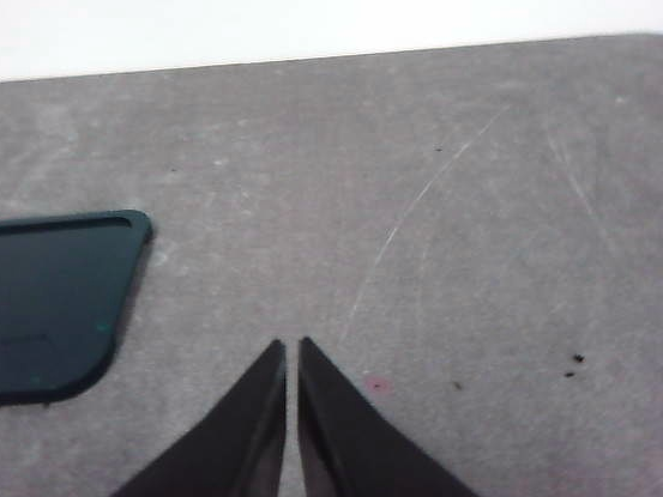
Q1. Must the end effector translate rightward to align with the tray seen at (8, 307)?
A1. no

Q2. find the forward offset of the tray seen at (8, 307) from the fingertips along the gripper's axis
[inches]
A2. Roughly 6.9 inches ahead of the tips.

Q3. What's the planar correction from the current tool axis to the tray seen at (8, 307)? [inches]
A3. Move 6.4 inches to the left and 3.4 inches down.

